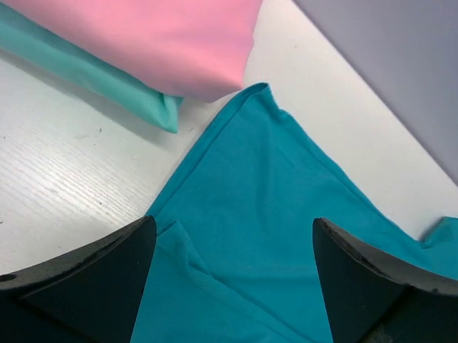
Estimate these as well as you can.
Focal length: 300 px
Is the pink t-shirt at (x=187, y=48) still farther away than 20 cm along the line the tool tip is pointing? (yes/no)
no
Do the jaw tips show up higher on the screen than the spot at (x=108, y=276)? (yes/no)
Yes.
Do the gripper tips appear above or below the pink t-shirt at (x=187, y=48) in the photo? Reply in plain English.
In the photo, the gripper tips are below the pink t-shirt at (x=187, y=48).
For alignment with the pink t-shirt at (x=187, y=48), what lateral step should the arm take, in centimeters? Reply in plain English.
4 cm left.
